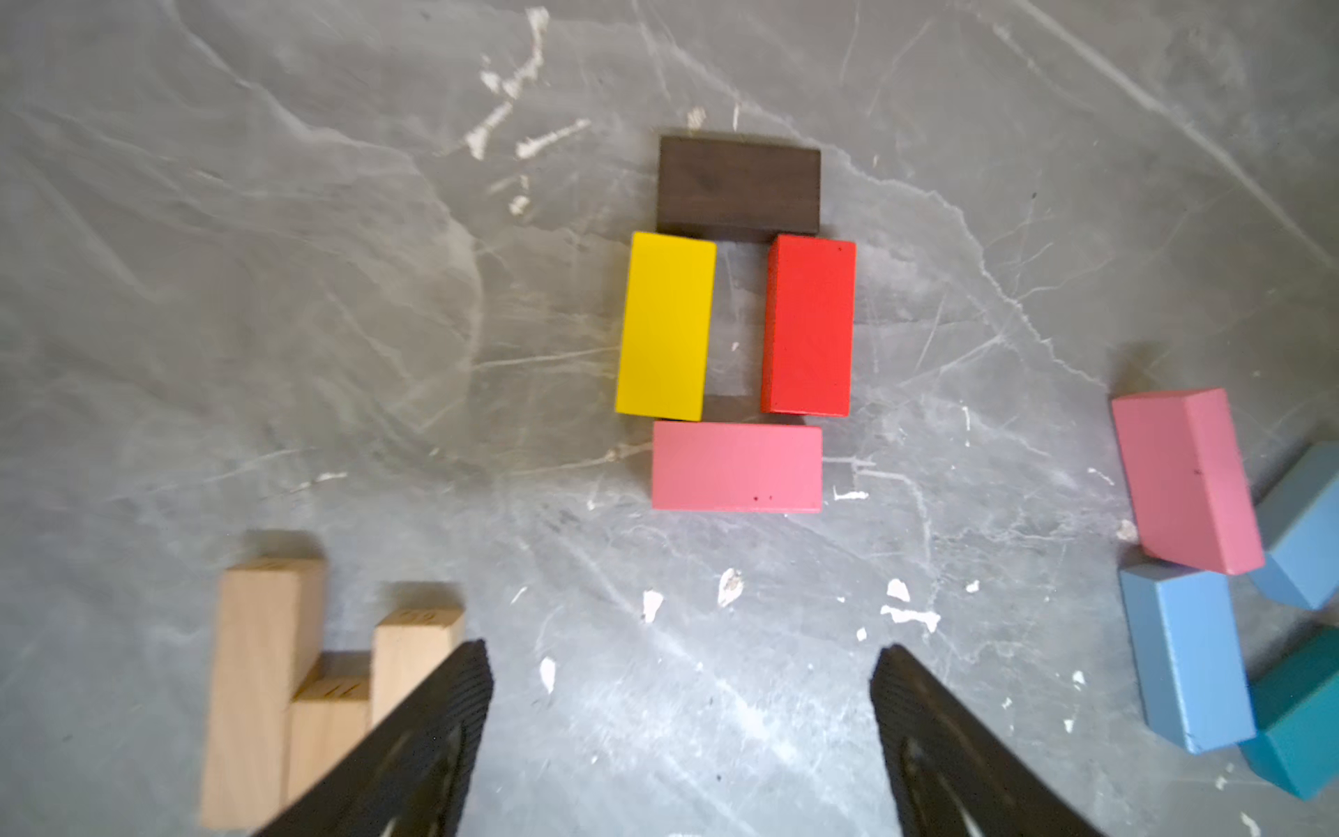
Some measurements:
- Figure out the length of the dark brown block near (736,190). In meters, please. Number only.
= 0.059
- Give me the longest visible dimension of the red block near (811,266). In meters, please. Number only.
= 0.060
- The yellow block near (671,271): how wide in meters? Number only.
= 0.030
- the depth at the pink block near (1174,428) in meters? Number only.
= 0.170
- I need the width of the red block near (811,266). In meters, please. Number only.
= 0.032
